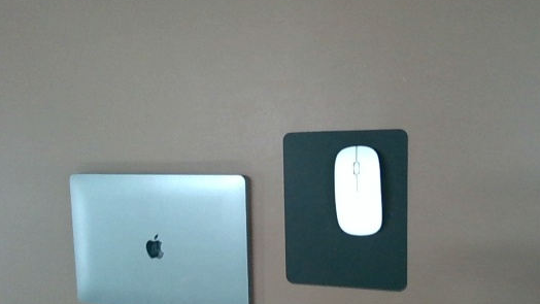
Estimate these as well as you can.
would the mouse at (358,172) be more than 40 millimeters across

yes

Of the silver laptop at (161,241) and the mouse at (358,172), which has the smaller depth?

The mouse, by the look of it.

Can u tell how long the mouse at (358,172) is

Around 11.3 centimeters, longest side.

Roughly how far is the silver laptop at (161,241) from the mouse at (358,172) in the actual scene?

About 31.4 centimeters.

